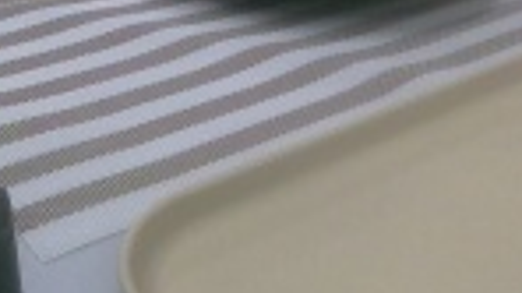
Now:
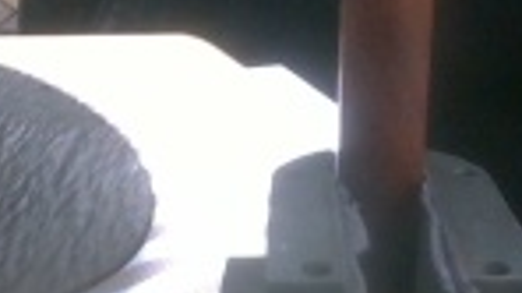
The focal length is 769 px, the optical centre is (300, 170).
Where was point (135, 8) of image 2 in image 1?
out of view
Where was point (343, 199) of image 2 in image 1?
moved
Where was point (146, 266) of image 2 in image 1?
out of view
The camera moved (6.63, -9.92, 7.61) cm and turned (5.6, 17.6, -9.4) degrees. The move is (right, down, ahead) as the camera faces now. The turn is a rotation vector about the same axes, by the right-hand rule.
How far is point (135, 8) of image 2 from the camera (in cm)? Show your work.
In image 1: out of view, so can't triangulate
Estimated depth ~ 140.3 cm
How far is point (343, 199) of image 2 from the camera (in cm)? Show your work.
In image 1: it moved, so can't triangulate
Estimated depth ~ 9.3 cm
